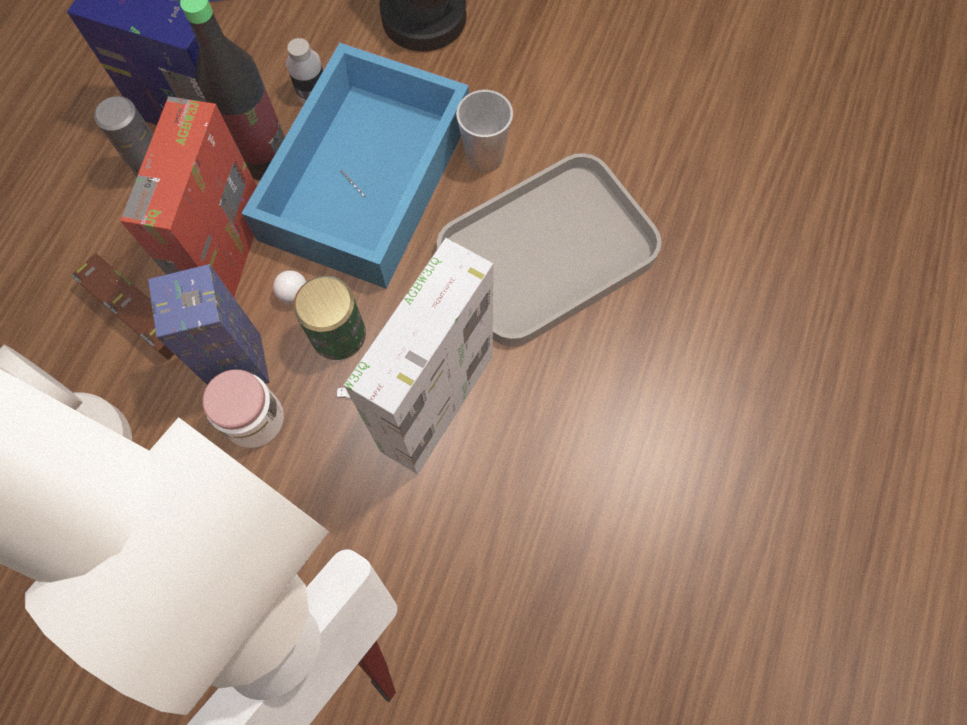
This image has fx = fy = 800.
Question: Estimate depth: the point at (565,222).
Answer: 1133 mm.

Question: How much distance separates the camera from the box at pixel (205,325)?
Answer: 860 mm.

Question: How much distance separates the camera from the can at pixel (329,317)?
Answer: 970 mm.

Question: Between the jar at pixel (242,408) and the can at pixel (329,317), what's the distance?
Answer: 148 mm.

